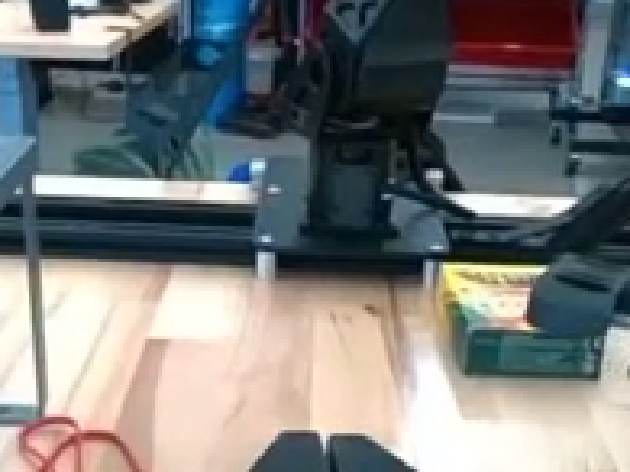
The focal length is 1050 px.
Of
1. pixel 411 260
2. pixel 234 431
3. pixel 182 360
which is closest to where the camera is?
pixel 234 431

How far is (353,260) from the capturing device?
2.224ft

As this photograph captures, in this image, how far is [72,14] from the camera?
202.6 cm

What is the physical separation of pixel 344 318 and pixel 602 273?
217mm

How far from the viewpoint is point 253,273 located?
0.679m

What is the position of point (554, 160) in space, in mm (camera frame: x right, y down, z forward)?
(799, -251, 3649)

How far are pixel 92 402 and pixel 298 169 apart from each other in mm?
342

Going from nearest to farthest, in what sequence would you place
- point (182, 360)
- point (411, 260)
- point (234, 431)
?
point (234, 431)
point (182, 360)
point (411, 260)

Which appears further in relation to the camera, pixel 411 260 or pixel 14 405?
pixel 411 260

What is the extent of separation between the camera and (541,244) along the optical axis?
27.02 inches

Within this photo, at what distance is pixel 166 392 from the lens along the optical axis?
52.3cm

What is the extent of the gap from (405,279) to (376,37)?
0.518 feet

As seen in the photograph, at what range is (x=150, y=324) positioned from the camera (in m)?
0.599

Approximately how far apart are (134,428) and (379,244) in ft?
0.814

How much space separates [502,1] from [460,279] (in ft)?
11.195

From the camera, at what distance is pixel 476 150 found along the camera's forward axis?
11.965 ft

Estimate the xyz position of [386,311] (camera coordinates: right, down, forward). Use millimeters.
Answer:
(41, 46, 632)

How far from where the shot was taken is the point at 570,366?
560 millimetres

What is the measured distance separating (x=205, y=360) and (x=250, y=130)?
2.931 meters

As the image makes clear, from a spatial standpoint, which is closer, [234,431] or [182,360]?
[234,431]

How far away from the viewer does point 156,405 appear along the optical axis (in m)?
0.508

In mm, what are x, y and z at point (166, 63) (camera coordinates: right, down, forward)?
(-372, -423, 2593)
